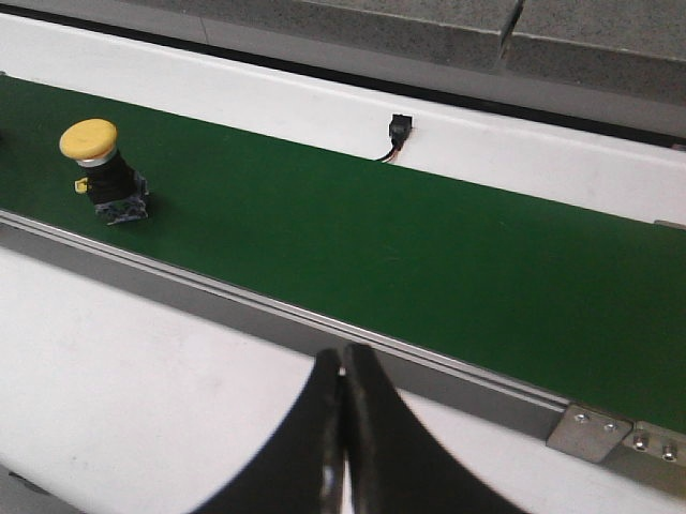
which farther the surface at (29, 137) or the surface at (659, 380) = the surface at (29, 137)
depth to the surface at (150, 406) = 38.5 cm
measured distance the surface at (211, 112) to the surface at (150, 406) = 34.0 cm
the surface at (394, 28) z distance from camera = 51.9 cm
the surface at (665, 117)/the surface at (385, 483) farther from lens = the surface at (665, 117)
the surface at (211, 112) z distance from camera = 59.7 cm
